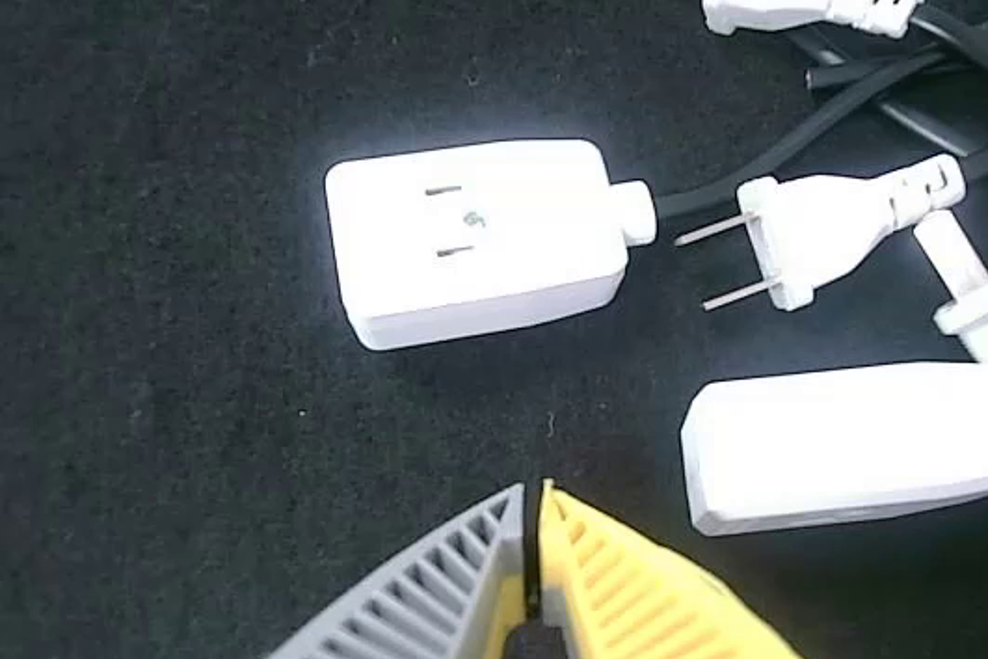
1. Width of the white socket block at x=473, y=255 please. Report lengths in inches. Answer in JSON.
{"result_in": 1.3}
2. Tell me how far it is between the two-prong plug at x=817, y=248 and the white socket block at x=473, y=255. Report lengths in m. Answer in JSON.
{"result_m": 0.060}
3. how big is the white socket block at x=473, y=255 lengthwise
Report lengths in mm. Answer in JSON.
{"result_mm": 56}
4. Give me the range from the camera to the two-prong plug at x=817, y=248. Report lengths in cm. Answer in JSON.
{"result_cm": 14.9}
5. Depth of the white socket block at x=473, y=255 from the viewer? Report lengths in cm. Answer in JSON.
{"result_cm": 14.3}
